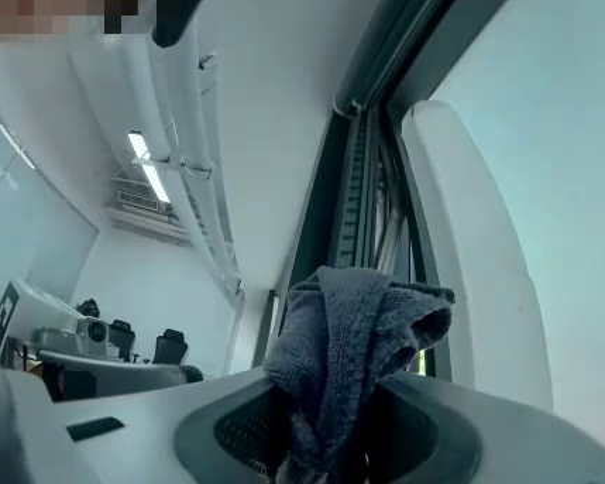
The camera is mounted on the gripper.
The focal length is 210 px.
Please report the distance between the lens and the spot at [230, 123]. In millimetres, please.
about 496 mm
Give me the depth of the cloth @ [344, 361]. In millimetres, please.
about 69 mm
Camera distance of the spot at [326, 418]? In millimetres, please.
about 67 mm
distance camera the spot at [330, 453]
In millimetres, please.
about 64 mm
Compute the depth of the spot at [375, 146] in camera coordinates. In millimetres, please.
about 241 mm
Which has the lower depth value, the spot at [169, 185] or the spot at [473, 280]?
the spot at [473, 280]
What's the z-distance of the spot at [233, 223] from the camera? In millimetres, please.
about 944 mm
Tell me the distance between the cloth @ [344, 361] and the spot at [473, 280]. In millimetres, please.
about 170 mm
